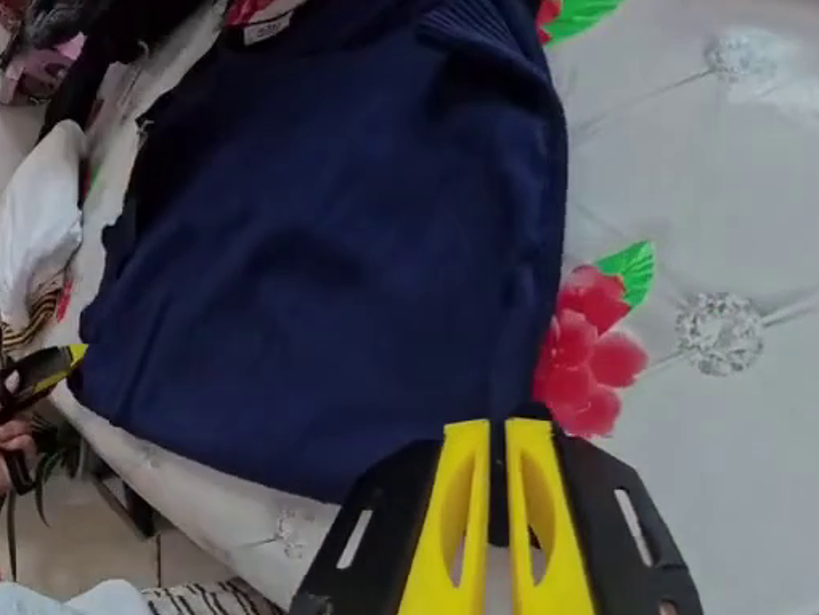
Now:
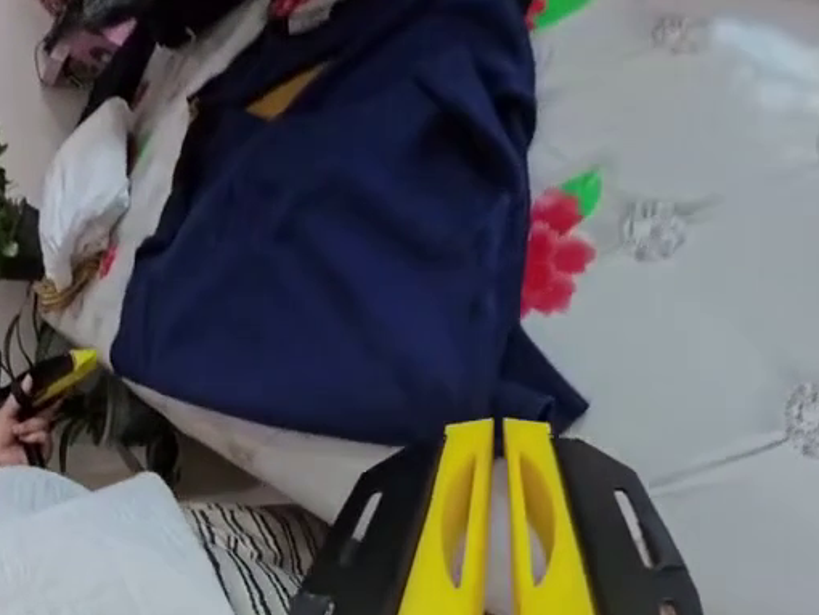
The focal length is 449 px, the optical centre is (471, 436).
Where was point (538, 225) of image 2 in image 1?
[570, 314]
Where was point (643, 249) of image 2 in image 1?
[709, 359]
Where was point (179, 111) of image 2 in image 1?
[129, 134]
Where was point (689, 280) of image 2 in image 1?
[767, 402]
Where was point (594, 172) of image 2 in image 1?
[642, 247]
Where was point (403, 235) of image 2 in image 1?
[392, 318]
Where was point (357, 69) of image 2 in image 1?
[324, 89]
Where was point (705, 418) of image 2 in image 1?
[777, 575]
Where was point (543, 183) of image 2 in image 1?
[575, 259]
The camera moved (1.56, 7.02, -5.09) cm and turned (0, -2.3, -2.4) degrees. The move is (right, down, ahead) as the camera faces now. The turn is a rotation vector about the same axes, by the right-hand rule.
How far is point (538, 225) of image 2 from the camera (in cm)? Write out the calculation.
Match in image 1: (570, 314)
Lens distortion: too large to triangulate
Depth ≈ 24.4 cm
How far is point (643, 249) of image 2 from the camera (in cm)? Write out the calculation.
Match in image 1: (709, 359)
Lens distortion: too large to triangulate
Depth ≈ 21.6 cm
